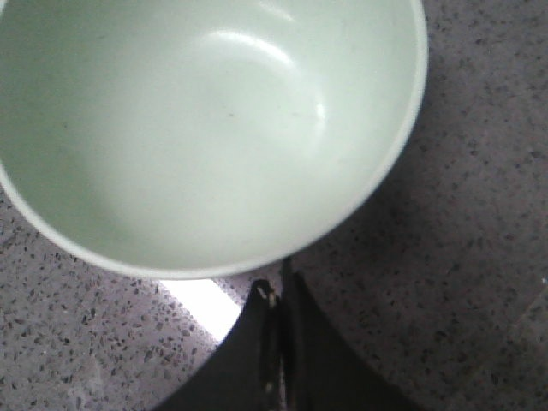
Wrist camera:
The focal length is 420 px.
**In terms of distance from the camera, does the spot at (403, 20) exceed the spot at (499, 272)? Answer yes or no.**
no

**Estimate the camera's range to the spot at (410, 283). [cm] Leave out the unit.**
15.2

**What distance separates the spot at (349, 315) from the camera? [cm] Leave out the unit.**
15.2

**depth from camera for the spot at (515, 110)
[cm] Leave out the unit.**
16.2

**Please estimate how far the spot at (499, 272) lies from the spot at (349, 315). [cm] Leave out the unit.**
5.5

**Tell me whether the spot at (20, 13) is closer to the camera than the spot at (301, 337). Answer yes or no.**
no

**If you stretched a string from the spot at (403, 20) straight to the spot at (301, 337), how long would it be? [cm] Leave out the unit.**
9.1

